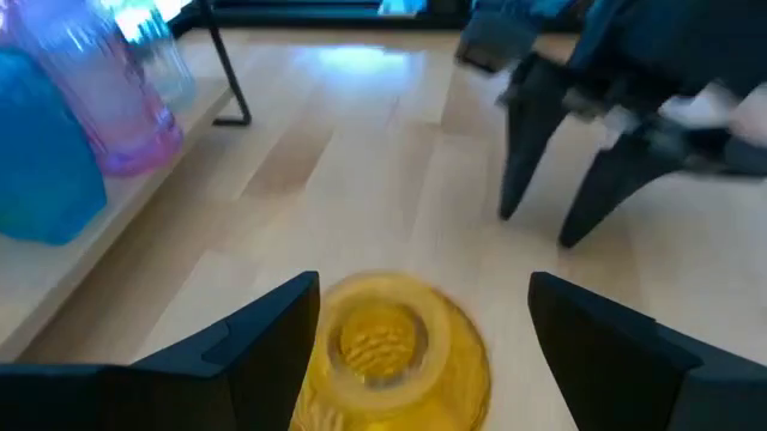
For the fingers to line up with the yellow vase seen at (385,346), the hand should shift 0.011 m to the left.
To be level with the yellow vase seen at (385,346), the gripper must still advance 0.078 m.
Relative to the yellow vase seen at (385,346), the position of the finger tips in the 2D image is higher.
